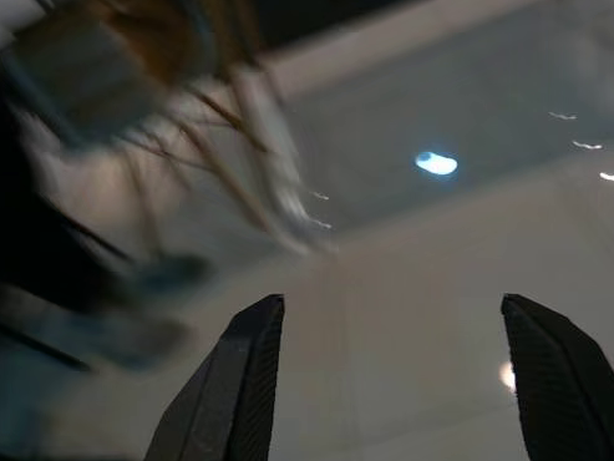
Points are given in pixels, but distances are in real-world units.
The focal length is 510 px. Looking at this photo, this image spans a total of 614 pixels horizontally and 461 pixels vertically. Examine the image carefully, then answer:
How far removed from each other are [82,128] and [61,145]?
0.065 m

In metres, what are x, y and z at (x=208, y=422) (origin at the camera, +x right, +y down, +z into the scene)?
(-0.014, 0.027, 0.071)

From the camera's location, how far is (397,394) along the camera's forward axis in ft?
2.798

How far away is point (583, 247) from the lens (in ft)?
2.952

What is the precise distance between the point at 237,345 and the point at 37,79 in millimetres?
1082

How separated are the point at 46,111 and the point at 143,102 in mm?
197

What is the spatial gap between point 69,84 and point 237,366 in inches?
41.82

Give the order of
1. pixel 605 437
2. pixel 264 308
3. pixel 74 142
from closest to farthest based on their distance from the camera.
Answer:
pixel 605 437 < pixel 264 308 < pixel 74 142

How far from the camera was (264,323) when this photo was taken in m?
0.103

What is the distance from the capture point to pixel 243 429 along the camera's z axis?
74 mm

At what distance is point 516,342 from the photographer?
10.0 cm

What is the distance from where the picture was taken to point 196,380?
87 millimetres

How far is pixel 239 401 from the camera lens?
0.074m

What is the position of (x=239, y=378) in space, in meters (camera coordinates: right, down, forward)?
(-0.011, 0.023, 0.081)

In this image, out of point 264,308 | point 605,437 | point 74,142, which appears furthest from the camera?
point 74,142

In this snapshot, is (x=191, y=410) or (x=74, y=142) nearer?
(x=191, y=410)

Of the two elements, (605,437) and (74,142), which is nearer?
(605,437)

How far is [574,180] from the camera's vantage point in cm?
101.3

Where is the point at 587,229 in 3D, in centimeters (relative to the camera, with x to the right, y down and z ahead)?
(52.6, -0.1, 92.0)

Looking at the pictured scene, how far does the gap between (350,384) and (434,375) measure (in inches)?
5.86

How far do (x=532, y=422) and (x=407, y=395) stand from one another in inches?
31.77

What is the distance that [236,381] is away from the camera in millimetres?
80
